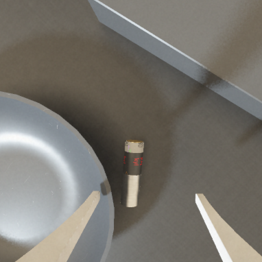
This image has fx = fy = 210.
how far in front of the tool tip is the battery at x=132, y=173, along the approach 1.5 centimetres
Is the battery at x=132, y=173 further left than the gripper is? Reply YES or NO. YES
